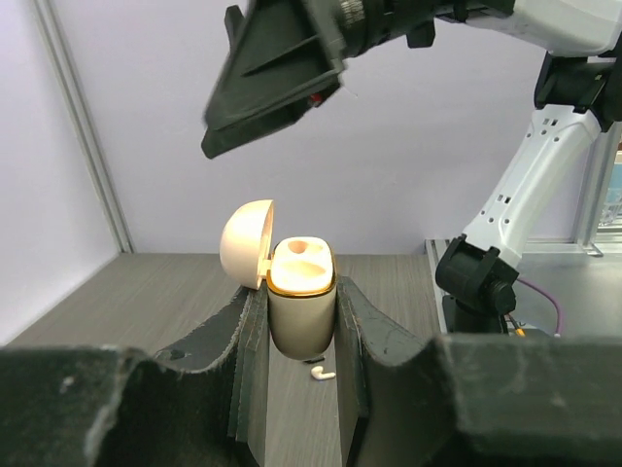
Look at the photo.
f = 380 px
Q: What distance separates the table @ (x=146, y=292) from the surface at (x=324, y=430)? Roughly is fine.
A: 515 millimeters
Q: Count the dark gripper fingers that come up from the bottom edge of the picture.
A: Two fingers
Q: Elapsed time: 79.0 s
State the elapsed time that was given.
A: The elapsed time is 79.0 s.
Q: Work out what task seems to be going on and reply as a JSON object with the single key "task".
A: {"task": "handling a small cream-coloured container with an open lid"}
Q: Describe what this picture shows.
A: A gripper holds a small cream-coloured container with its rounded lid open above a grey-brown table, with a black and white robot arm reaching in from the right.
